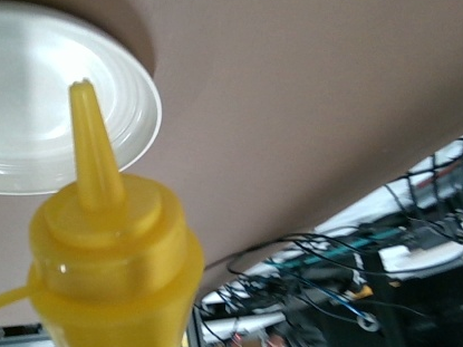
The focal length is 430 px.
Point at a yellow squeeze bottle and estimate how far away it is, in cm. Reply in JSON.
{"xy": [118, 260], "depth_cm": 8.9}
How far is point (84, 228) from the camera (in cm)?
9.0
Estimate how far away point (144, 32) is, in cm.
27.3
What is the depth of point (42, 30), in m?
0.249
